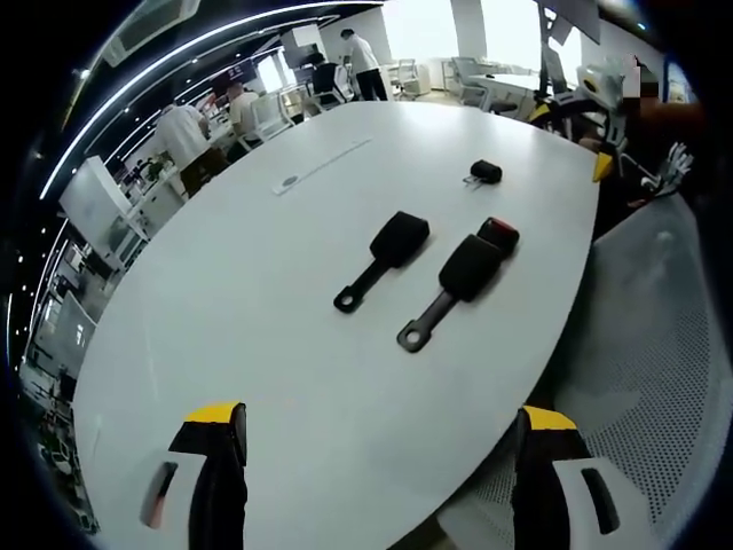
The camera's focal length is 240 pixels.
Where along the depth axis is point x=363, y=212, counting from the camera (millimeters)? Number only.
382
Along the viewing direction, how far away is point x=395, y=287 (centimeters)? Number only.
29.5
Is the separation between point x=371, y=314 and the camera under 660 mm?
yes
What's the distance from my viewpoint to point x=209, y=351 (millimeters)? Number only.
298
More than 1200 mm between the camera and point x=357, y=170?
no
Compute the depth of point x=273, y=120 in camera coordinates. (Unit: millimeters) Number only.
1851
